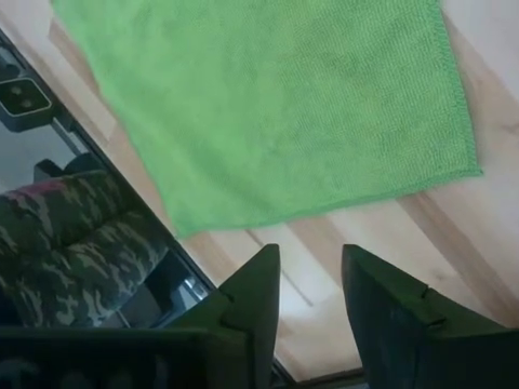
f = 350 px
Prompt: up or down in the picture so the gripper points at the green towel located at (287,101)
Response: up

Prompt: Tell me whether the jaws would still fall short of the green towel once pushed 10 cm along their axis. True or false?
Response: true

